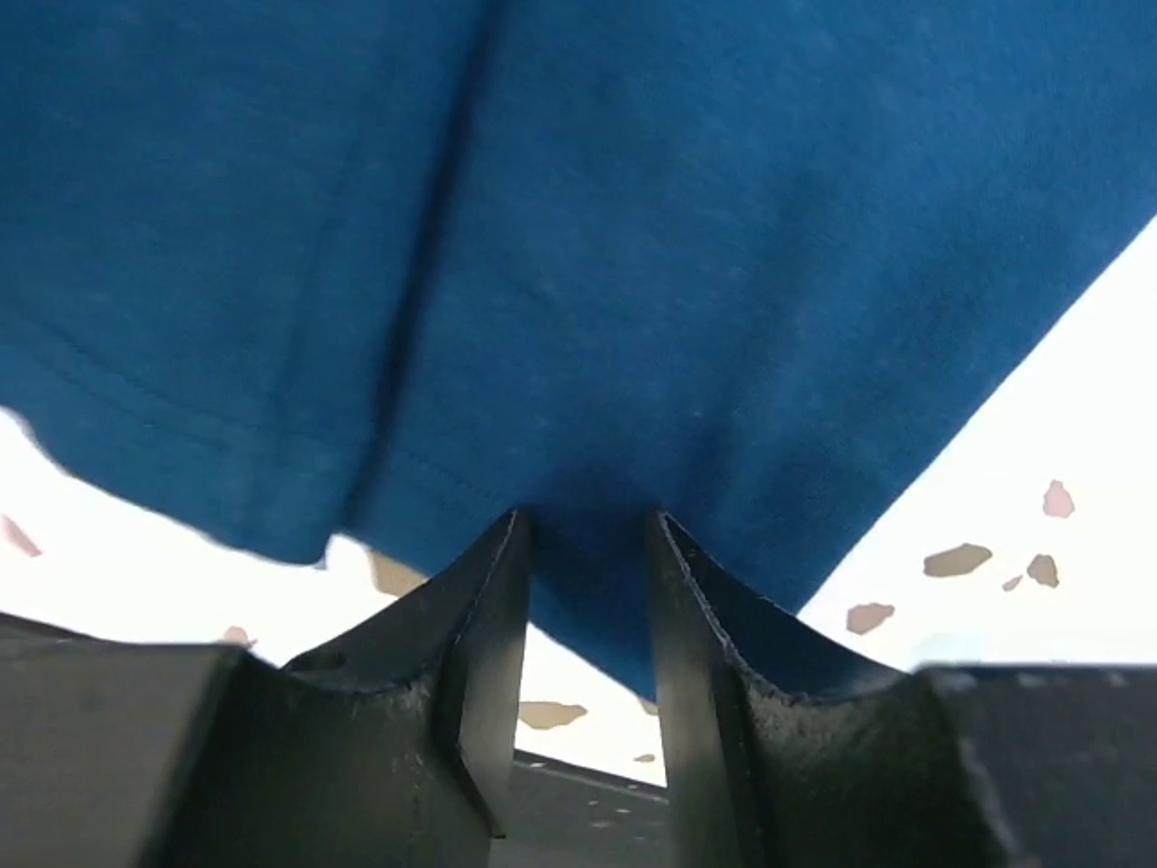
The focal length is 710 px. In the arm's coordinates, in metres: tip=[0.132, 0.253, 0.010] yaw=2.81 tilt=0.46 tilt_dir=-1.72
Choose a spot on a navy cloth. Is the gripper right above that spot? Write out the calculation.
Navy cloth: pixel (391, 272)
Spot straight below the gripper: (586, 529)
Offset right in the image ≈ -0.034 m
Offset up in the image ≈ 0.054 m
Image right, in the arm's axes = (cos(yaw), sin(yaw)) = (cos(2.81), sin(2.81)) = (-0.946, 0.326)
Image up, in the arm's axes = (-sin(yaw), cos(yaw)) = (-0.326, -0.946)
Move = offset right × image right + offset up × image up = -0.034 × (-0.946, 0.326) + 0.054 × (-0.326, -0.946) = (0.015, -0.062) m
Goal = tip + move = (0.132, 0.253) + (0.015, -0.062) = (0.147, 0.191) m
Distance to move = √(0.015² + (-0.062)²) = 0.064 m
Lined up (within 0.02 m)? 0.064 ≥ 0.02, so no
